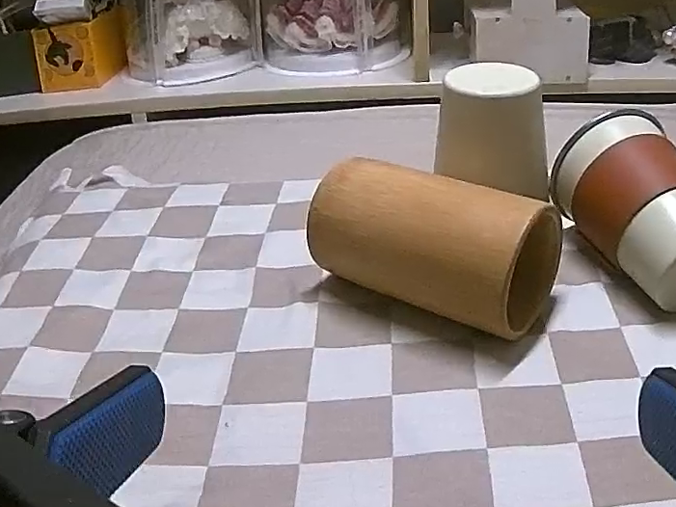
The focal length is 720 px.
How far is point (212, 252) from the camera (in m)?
0.450
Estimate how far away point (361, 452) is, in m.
0.304
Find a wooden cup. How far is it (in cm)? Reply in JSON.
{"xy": [464, 252], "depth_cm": 34.4}
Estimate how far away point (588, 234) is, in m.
0.415
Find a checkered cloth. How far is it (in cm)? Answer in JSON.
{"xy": [341, 426], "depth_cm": 31.8}
